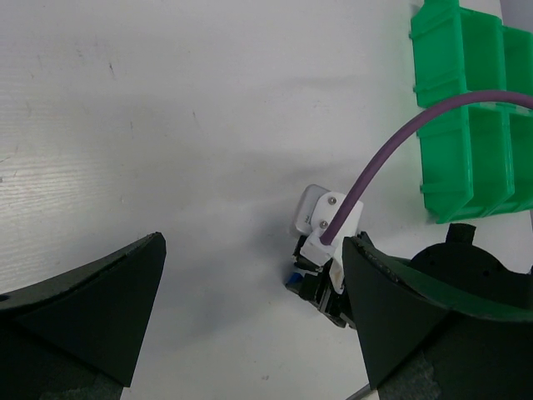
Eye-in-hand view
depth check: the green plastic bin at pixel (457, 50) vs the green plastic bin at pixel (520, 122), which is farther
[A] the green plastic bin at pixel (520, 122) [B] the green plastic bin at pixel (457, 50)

A

